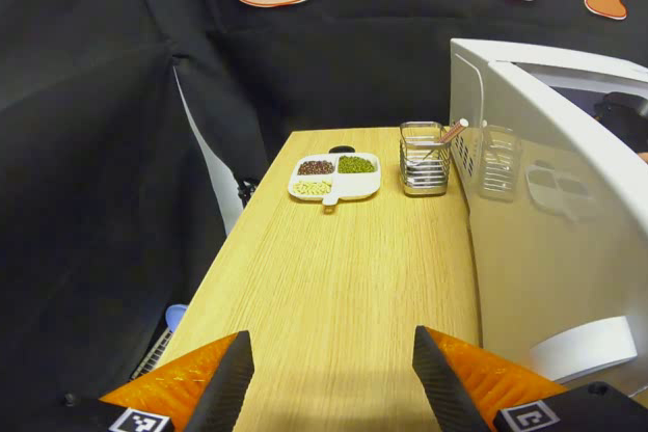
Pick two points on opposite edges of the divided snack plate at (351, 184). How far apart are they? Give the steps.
Actual span ≈ 16.6 cm
Opposite edges: (287, 182), (380, 177)
Span in the image = √((380 − 287)² + (182 − 177)²) = 93 px
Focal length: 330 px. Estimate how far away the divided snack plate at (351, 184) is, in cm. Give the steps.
Depth = focal length × actual span ÷ span in the image = 330 × 16.6 ÷ 93 = 58.9 cm
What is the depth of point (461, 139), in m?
0.508
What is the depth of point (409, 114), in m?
0.835
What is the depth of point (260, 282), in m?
0.401
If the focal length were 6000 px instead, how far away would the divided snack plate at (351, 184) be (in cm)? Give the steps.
Depth = focal length × actual span ÷ span in the image = 6000 × 16.6 ÷ 93 = 1071.0 cm
